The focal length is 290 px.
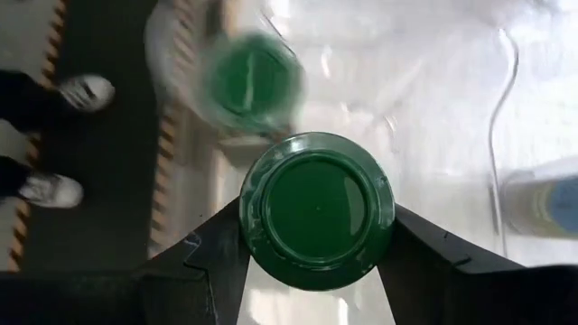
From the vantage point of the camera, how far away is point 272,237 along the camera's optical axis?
8.2 cm

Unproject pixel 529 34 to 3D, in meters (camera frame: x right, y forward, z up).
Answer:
(0.226, 0.272, 0.119)

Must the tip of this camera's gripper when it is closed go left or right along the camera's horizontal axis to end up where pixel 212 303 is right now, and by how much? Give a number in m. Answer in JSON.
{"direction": "left", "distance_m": 0.026}

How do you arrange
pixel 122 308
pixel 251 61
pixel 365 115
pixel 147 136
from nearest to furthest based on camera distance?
pixel 122 308 → pixel 251 61 → pixel 365 115 → pixel 147 136

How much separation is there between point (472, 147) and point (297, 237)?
0.753 ft

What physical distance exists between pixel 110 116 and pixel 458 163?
112.6 centimetres

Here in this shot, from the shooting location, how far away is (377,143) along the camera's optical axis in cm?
24.4

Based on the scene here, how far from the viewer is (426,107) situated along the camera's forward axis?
0.253 m

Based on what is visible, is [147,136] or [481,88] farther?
[147,136]

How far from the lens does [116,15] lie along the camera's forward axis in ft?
3.667

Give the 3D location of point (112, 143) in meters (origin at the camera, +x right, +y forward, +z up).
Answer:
(-0.613, 1.033, 0.069)

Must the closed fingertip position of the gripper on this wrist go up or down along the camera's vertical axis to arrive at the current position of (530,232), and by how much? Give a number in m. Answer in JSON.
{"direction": "down", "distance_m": 0.036}

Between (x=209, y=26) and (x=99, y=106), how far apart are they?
100.7 cm

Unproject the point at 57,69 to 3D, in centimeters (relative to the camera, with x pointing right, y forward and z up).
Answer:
(-84.0, 107.0, 33.9)

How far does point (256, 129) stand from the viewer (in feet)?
0.435

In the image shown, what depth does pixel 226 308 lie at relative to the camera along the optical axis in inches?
2.75

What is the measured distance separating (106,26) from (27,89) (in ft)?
1.216

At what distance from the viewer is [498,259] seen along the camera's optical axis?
0.064 meters

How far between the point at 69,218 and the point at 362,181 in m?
1.182

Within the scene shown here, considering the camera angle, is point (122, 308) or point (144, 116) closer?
point (122, 308)

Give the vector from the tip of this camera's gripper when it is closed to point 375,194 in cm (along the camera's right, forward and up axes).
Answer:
(1.5, -2.5, 0.9)

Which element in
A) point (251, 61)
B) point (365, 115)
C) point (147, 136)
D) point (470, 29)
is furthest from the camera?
point (147, 136)

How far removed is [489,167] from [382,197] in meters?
0.217

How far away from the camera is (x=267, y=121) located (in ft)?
0.425

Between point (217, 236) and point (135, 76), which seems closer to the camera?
point (217, 236)

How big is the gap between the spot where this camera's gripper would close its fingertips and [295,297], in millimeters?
137

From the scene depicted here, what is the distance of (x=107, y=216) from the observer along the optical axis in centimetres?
98.1
